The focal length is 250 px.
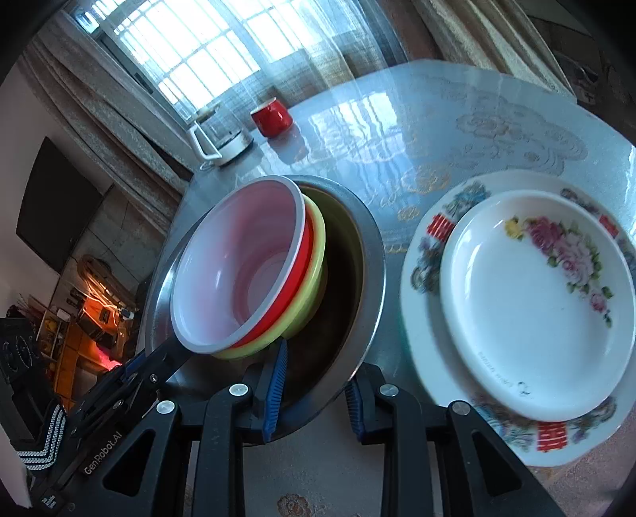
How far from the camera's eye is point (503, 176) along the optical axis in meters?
0.133

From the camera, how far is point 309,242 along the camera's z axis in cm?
12.3

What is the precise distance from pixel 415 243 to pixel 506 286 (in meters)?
0.069

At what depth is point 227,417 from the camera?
0.063 metres

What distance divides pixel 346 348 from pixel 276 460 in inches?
4.91

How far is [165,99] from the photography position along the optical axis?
79.5cm

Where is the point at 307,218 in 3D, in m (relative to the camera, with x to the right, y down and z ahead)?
(-0.003, -0.032, 0.129)

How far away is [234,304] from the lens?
7.19 inches

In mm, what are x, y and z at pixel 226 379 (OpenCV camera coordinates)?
(-57, 67, 145)

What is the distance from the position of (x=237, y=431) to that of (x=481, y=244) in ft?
0.555

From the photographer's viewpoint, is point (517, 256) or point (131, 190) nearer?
point (517, 256)

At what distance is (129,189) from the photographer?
900 mm

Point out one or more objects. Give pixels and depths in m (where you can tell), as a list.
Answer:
- steel basin (357, 255)
- big white flowered plate (429, 255): 0.139 m
- smaller white flowered plate (516, 310): 0.110 m

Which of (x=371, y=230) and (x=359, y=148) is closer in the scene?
(x=371, y=230)

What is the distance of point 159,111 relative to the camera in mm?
703

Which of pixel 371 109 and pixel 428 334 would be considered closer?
pixel 428 334

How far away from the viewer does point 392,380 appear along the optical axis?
0.144m

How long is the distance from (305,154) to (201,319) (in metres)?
0.345
